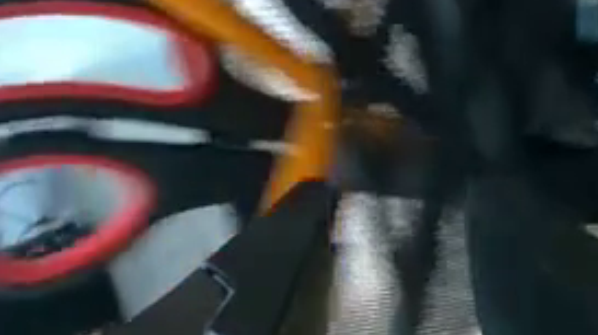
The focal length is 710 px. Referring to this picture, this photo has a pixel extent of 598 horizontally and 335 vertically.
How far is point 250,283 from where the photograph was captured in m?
0.072

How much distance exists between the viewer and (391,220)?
17.1 cm

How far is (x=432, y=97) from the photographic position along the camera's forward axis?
174mm

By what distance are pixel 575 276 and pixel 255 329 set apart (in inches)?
1.30

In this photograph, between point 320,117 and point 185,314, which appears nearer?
point 185,314

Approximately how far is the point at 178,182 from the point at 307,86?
38mm

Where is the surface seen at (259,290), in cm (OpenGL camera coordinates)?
(-0.4, -1.2, -7.1)

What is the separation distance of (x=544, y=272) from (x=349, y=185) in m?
0.095

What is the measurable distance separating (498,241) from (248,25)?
85 millimetres

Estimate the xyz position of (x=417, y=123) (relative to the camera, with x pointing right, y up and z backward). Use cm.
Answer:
(2.9, 1.1, -17.3)

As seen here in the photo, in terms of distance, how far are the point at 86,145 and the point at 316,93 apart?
0.180ft

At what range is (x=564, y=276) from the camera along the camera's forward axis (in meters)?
0.072

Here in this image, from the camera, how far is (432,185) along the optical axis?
0.565 feet

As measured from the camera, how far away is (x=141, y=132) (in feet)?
0.557

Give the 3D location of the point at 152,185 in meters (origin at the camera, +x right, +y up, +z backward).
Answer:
(-0.034, -0.004, -0.170)

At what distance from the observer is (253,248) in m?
0.080

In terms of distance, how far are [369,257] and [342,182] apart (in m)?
0.021

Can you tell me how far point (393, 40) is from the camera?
0.172 m

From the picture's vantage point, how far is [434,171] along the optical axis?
17.3 centimetres
